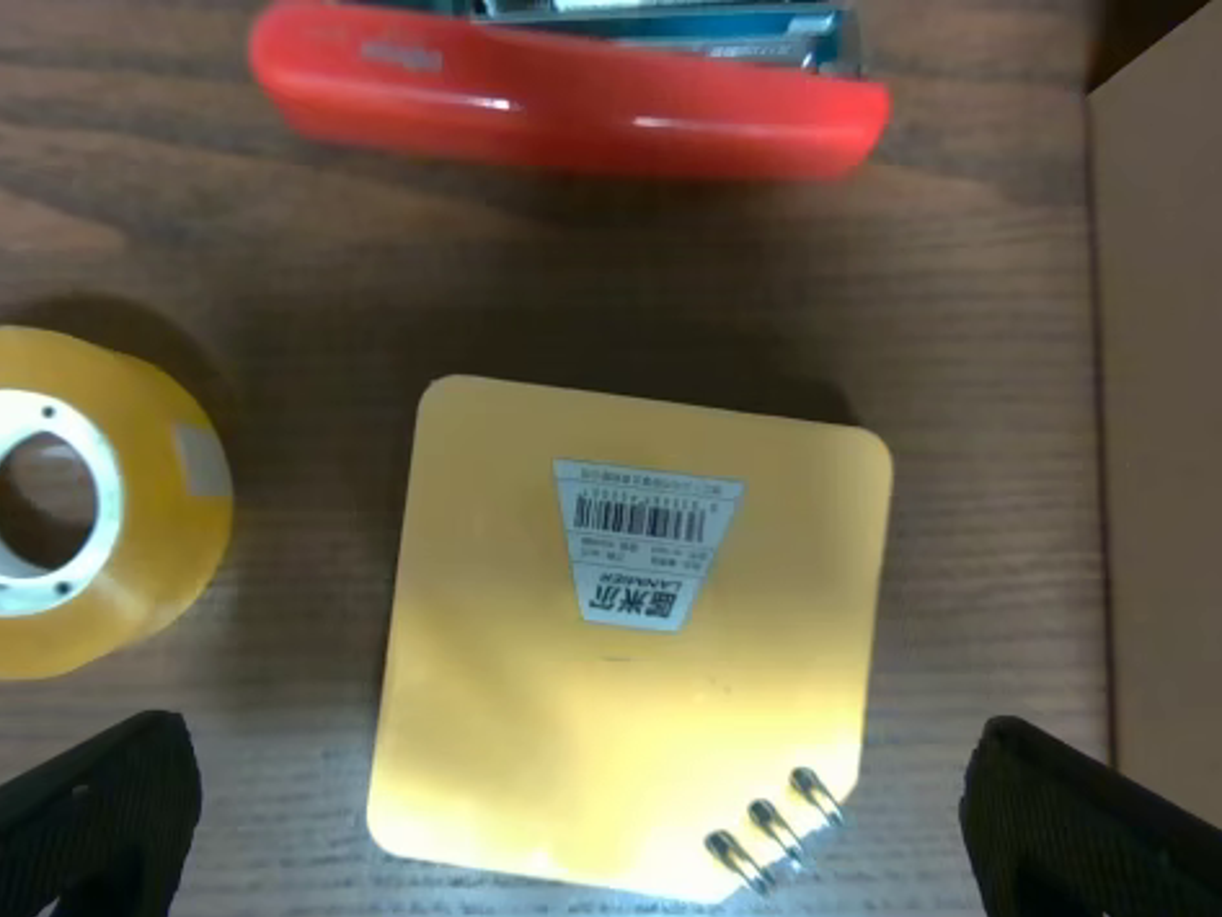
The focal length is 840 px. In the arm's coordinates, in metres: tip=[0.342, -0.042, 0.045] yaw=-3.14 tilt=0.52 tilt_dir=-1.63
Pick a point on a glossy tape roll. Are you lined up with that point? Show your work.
Glossy tape roll: pixel (3, 618)
Going straight down, the gripper lands at: (557, 686)
Error right in the picture ≈ -0.087 m
Error up in the picture ≈ 0.010 m
Picture right, in the arm's axes = (cos(yaw), sin(yaw)) = (cos(-3.14), sin(-3.14)) = (-1.000, -0.002)
Picture up, in the arm's axes = (-sin(yaw), cos(yaw)) = (0.002, -1.000)
Move = error right × picture right + error up × picture up = -0.087 × (-1.000, -0.002) + 0.010 × (0.002, -1.000) = (0.087, -0.010) m
Goal = tip + move = (0.342, -0.042) + (0.087, -0.010) = (0.429, -0.052) m
Distance to move = √(0.087² + (-0.010)²) = 0.088 m
Lined up (within 0.02 m)? 0.088 ≥ 0.02, so no
